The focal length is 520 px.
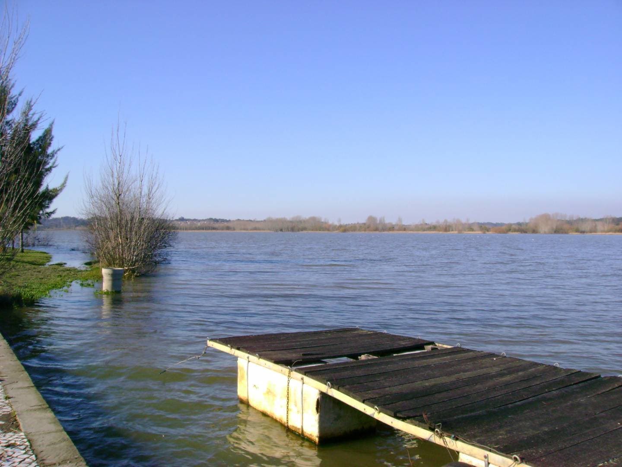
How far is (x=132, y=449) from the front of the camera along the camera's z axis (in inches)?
235

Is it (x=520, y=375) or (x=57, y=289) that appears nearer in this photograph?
(x=520, y=375)

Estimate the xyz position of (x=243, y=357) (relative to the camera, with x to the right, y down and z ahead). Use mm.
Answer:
(-951, 1747, 7309)

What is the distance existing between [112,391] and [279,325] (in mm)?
6340

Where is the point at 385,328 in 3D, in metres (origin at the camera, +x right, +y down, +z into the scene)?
(1.99, 2.53, 13.85)

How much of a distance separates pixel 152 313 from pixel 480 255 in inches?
1807

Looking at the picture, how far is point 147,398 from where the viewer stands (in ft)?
25.3

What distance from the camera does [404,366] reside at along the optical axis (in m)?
6.49

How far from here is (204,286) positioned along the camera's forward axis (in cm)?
2312

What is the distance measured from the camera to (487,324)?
14766mm

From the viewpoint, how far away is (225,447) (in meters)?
6.13

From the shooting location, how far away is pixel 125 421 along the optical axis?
675cm

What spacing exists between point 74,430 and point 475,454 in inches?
190

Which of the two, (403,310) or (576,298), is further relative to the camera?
(576,298)

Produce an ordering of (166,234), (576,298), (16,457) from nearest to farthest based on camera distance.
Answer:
(16,457) → (576,298) → (166,234)

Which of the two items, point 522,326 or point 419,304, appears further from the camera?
point 419,304

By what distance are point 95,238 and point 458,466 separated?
2928 centimetres

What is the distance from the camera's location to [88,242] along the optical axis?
33.3 meters

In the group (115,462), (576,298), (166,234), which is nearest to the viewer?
(115,462)

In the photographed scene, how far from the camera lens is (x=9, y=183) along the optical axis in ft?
45.6

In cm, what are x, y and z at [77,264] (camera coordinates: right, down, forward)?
(-1459, 193, 3241)

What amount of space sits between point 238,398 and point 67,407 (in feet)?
7.67

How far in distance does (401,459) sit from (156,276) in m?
22.8
